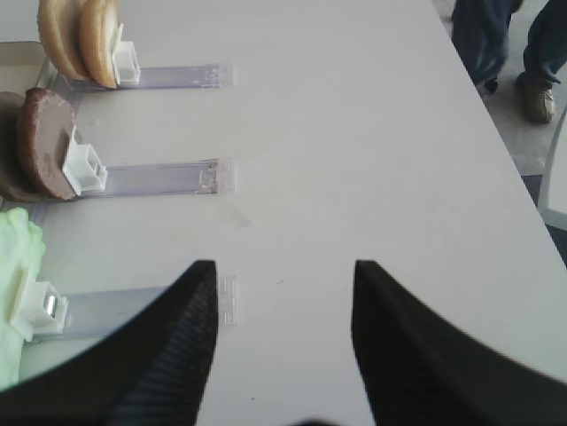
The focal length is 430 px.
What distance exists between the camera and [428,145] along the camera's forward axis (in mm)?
407

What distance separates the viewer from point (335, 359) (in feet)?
0.92

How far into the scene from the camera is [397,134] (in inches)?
16.30

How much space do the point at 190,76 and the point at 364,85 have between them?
0.594 ft

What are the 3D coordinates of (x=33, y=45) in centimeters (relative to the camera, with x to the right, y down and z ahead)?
(-24.0, -14.6, 41.3)

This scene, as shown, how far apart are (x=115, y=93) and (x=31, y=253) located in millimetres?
199

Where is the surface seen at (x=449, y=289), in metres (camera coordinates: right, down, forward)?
(0.120, 0.066, 0.318)

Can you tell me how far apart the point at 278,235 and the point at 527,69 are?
1.57 metres

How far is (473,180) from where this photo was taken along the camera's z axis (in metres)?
0.39

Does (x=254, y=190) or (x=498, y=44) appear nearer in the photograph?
(x=254, y=190)

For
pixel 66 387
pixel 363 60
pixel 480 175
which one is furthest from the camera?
pixel 363 60

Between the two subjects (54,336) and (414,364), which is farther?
(54,336)

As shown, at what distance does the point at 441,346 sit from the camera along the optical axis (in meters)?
0.08

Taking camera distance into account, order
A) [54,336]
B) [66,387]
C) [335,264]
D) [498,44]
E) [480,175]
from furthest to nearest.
[498,44] → [480,175] → [335,264] → [54,336] → [66,387]

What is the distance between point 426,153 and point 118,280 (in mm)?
283

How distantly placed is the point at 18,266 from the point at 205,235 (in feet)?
0.40

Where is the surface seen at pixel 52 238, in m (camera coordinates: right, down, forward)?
(-0.170, 0.028, 0.318)

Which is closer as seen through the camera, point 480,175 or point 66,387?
point 66,387

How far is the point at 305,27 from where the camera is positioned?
0.51 meters

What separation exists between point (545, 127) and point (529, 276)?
4.777 feet

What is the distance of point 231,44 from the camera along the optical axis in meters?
0.49

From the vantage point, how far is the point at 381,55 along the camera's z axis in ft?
1.61

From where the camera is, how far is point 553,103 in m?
1.55
